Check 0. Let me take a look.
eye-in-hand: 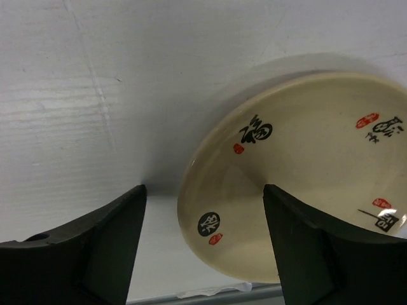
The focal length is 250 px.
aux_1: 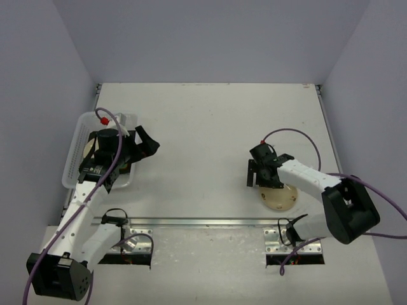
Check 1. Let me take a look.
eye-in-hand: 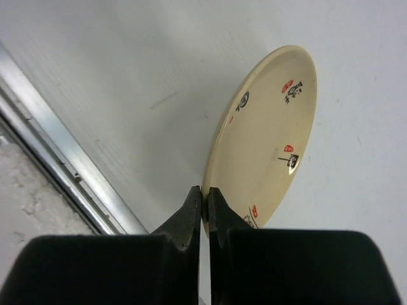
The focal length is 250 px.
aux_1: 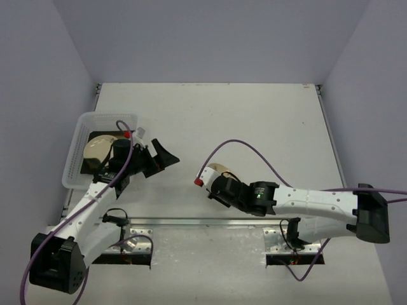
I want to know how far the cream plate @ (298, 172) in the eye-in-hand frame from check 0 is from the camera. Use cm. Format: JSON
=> {"estimate_cm": 14.8}
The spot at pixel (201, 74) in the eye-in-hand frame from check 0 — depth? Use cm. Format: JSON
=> {"estimate_cm": 12.1}
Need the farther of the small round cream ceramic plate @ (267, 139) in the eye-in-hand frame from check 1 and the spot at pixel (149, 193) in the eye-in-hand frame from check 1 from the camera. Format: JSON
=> {"estimate": "spot at pixel (149, 193) in the eye-in-hand frame from check 1"}
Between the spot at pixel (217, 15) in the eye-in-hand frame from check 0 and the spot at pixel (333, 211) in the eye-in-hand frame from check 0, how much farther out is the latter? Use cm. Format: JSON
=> {"estimate_cm": 5.6}
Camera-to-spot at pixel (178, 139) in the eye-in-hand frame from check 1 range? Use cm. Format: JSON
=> {"estimate_cm": 25.3}
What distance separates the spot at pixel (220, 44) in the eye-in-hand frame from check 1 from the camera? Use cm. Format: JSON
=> {"estimate_cm": 25.3}
